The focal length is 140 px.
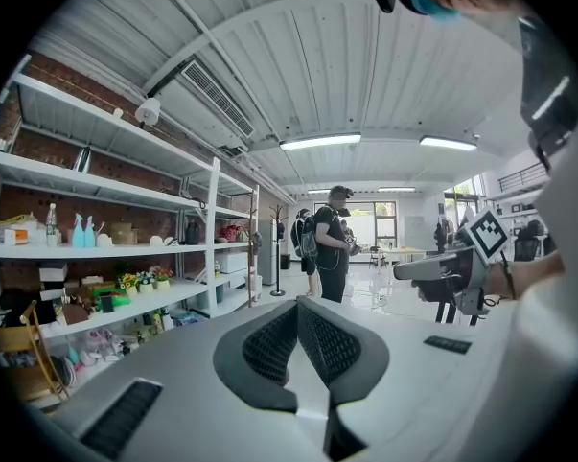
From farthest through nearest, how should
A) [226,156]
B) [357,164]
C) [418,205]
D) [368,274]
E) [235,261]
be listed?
[418,205]
[368,274]
[357,164]
[226,156]
[235,261]

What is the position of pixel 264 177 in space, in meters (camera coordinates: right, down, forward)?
(-0.594, -1.260, 3.297)

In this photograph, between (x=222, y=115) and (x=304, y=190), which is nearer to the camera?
(x=222, y=115)

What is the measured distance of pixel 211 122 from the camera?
4.826 ft

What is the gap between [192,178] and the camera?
1.689m

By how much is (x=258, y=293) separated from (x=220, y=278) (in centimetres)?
97.1

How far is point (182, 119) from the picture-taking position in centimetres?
131.5

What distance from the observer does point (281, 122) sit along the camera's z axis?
195.3cm

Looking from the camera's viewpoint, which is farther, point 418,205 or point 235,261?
point 418,205

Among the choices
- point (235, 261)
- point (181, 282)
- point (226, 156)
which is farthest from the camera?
point (226, 156)

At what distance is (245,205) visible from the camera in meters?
3.194

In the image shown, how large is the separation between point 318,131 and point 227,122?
146.0cm

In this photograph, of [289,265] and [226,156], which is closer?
[226,156]

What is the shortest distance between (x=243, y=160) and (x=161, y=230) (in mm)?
1843

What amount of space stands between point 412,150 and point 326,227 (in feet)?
9.852

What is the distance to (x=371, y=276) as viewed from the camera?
3658 mm

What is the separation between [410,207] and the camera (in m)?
4.717

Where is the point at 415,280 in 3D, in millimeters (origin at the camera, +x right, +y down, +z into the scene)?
(207, 82, 185)

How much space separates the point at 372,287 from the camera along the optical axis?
2855 millimetres

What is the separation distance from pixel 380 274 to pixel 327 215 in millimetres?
3720

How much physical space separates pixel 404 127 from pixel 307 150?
1873 mm

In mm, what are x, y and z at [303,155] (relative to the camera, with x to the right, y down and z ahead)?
(309, -1665, 2977)

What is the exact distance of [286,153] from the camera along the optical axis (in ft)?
9.286
